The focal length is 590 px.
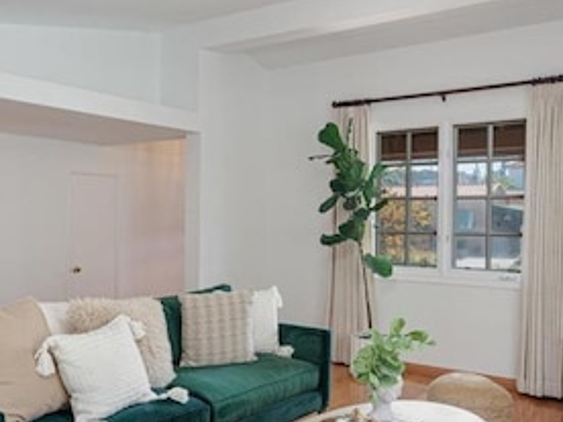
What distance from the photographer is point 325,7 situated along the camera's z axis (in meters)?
4.37

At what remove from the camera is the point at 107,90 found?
16.8ft

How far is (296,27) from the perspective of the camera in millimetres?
4523

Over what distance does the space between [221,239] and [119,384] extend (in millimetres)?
2845

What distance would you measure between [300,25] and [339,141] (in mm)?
1129

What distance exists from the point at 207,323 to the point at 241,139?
100 inches

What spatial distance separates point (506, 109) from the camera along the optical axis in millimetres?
4944

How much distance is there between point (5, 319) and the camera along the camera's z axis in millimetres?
2631

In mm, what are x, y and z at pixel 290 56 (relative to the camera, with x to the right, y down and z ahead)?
(75, -1462, 5679)

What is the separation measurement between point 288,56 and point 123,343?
12.0 feet

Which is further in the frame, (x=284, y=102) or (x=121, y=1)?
(x=284, y=102)

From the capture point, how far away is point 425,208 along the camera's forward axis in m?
5.39

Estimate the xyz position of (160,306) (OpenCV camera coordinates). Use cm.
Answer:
(-70, 55, 332)

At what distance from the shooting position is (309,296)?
5.89 m

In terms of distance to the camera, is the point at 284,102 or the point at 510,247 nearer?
the point at 510,247

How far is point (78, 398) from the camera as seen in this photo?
253 centimetres

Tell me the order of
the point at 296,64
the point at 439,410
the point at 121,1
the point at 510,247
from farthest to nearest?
the point at 296,64, the point at 510,247, the point at 121,1, the point at 439,410

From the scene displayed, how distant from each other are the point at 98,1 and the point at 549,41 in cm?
344

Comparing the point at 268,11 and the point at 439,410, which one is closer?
the point at 439,410

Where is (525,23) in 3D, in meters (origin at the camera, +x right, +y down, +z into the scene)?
(1.92, -1.48, 4.82)

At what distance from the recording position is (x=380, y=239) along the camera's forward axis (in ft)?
18.4

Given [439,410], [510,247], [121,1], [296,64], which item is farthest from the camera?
[296,64]

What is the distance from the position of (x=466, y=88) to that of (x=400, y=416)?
10.8 ft
